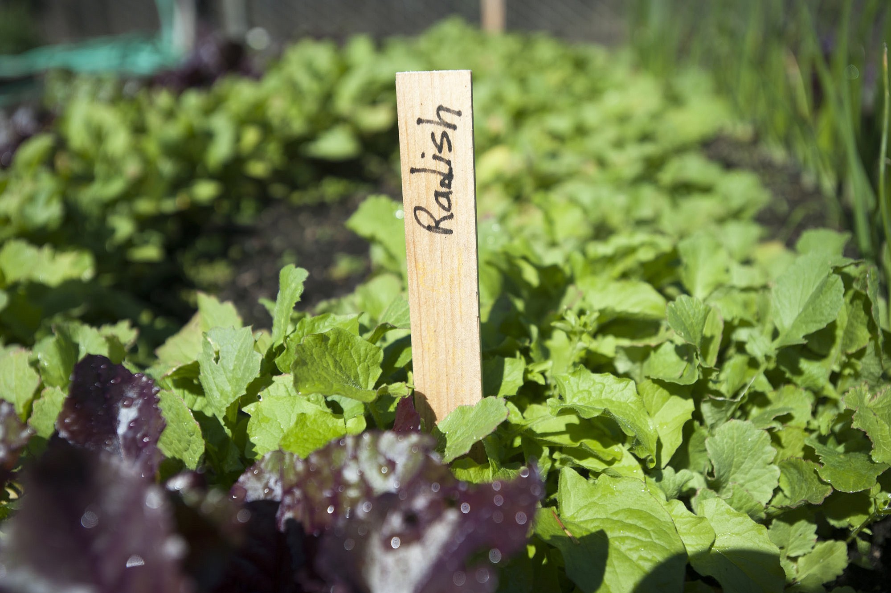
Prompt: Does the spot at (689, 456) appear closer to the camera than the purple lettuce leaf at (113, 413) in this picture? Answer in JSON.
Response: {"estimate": false}

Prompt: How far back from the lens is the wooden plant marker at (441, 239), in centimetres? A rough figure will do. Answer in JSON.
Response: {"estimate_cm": 43}

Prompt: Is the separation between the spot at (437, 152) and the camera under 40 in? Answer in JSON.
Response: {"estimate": true}

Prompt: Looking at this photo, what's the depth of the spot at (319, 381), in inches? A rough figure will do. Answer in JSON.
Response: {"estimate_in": 17}

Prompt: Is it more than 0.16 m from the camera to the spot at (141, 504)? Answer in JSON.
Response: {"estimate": true}

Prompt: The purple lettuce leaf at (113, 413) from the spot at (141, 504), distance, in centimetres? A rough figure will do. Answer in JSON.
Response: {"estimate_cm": 13}

